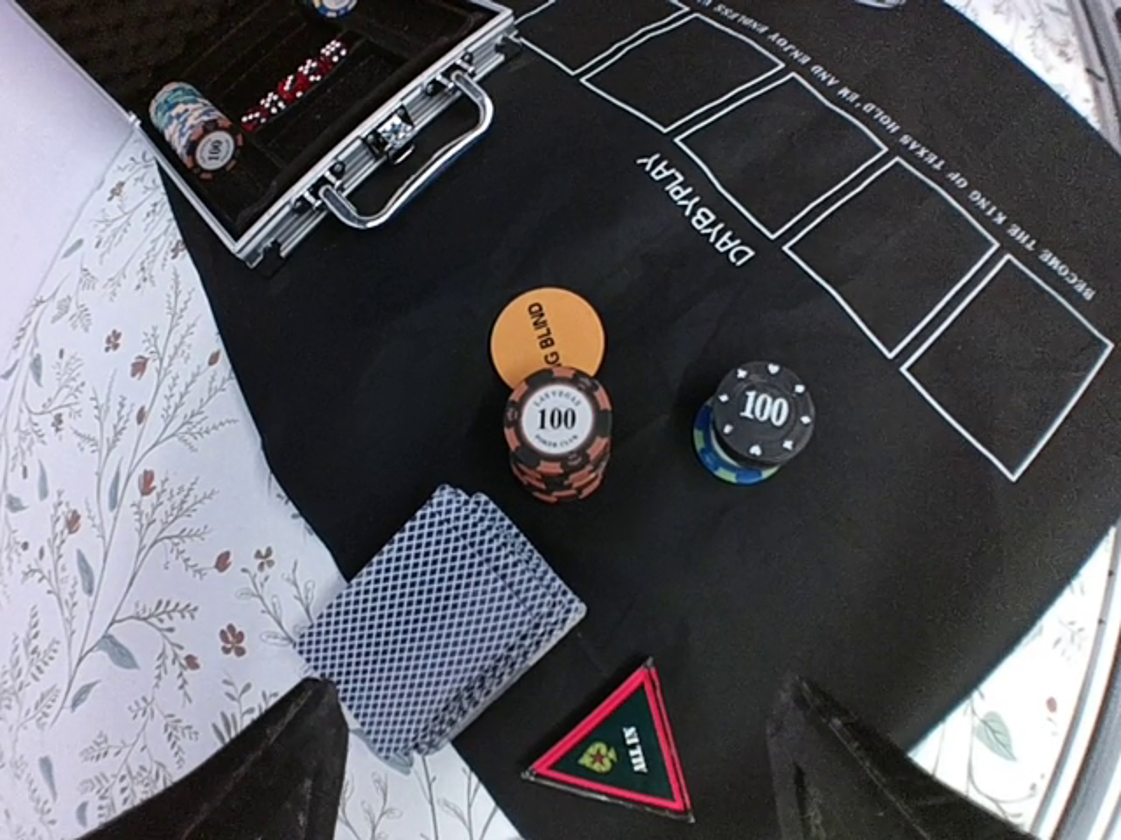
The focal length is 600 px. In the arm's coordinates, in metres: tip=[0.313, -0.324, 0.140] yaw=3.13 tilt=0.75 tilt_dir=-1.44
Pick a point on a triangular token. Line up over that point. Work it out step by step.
Triangular token: pixel (620, 760)
Spot straight below the gripper: (605, 644)
Offset right in the picture ≈ 0.006 m
Offset up in the picture ≈ -0.047 m
Picture right, in the arm's axes = (cos(yaw), sin(yaw)) = (cos(3.13), sin(3.13)) = (-1.000, 0.012)
Picture up, in the arm's axes = (-sin(yaw), cos(yaw)) = (-0.012, -1.000)
Move = offset right * picture right + offset up * picture up = 0.006 * (-1.000, 0.012) + (-0.047) * (-0.012, -1.000) = (-0.005, 0.047) m
New position = tip + move = (0.313, -0.324) + (-0.005, 0.047) = (0.308, -0.277) m
Distance to move = sqrt((-0.005)^2 + 0.047^2) = 0.047 m
Lined up before moving (within 0.02 m)? 0.047 >= 0.02, so no
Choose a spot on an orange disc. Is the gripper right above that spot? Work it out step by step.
Orange disc: pixel (547, 328)
Spot straight below the gripper: (605, 644)
Offset right in the picture ≈ -0.022 m
Offset up in the picture ≈ 0.131 m
Picture right, in the arm's axes = (cos(yaw), sin(yaw)) = (cos(3.13), sin(3.13)) = (-1.000, 0.012)
Picture up, in the arm's axes = (-sin(yaw), cos(yaw)) = (-0.012, -1.000)
Move = offset right * picture right + offset up * picture up = -0.022 * (-1.000, 0.012) + 0.131 * (-0.012, -1.000) = (0.020, -0.131) m
New position = tip + move = (0.313, -0.324) + (0.020, -0.131) = (0.333, -0.455) m
Distance to move = sqrt(0.020^2 + (-0.131)^2) = 0.133 m
Lined up (within 0.02 m)? 0.133 >= 0.02, so no
